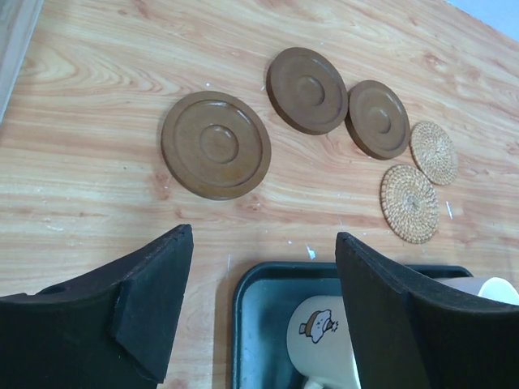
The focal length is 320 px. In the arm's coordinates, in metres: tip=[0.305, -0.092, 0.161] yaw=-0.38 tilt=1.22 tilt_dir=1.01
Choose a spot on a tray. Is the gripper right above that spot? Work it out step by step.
Tray: pixel (272, 288)
Going straight down, the gripper lands at: (191, 264)
Offset right in the image ~ 0.082 m
Offset up in the image ~ -0.018 m
Image right, in the arm's axes = (cos(yaw), sin(yaw)) = (cos(-0.38), sin(-0.38)) = (0.929, -0.371)
Image up, in the arm's axes = (-sin(yaw), cos(yaw)) = (0.371, 0.929)
Move = offset right * image right + offset up * image up = 0.082 * (0.929, -0.371) + (-0.018) * (0.371, 0.929) = (0.070, -0.047) m
Target = tip + move = (0.305, -0.092) + (0.070, -0.047) = (0.375, -0.139) m
Distance to move = sqrt(0.070**2 + (-0.047)**2) = 0.084 m
Lined up (within 0.02 m)? 0.084 >= 0.02, so no
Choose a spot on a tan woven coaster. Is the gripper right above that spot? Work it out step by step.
Tan woven coaster: pixel (408, 194)
Going straight down, the gripper lands at: (191, 264)
Offset right in the image ~ 0.281 m
Offset up in the image ~ 0.108 m
Image right, in the arm's axes = (cos(yaw), sin(yaw)) = (cos(-0.38), sin(-0.38)) = (0.929, -0.371)
Image up, in the arm's axes = (-sin(yaw), cos(yaw)) = (0.371, 0.929)
Move = offset right * image right + offset up * image up = 0.281 * (0.929, -0.371) + 0.108 * (0.371, 0.929) = (0.301, -0.004) m
Target = tip + move = (0.305, -0.092) + (0.301, -0.004) = (0.606, -0.096) m
Distance to move = sqrt(0.301**2 + (-0.004)**2) = 0.301 m
Lined up (within 0.02 m)? 0.301 >= 0.02, so no
